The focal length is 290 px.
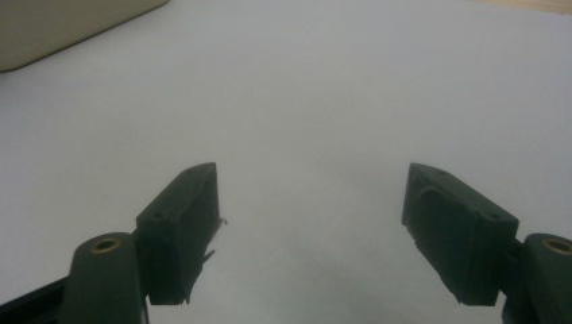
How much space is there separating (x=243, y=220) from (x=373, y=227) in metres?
0.076

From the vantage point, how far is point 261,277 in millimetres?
153

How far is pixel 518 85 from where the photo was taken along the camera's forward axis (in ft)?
0.752

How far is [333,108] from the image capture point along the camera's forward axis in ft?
0.771

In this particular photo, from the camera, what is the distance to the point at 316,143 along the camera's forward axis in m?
0.212

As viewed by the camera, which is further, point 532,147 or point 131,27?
point 131,27

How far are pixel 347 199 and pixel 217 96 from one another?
0.152 metres

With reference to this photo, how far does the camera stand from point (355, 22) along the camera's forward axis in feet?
1.069

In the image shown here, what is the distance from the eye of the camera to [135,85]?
28.9 centimetres

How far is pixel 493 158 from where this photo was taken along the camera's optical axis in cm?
18.7

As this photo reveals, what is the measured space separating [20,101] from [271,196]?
11.41 inches

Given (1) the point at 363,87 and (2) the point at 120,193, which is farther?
(1) the point at 363,87

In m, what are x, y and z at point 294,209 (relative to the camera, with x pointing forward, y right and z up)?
(0.178, 0.006, -0.029)

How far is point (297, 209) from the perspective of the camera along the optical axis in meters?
0.178

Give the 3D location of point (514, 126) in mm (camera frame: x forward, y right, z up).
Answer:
(202, 159, 25)

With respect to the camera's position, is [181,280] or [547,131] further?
[547,131]

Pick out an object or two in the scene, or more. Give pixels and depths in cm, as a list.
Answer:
- tray (66, 26): 34.8 cm

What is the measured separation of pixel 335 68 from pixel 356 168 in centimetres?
12.0
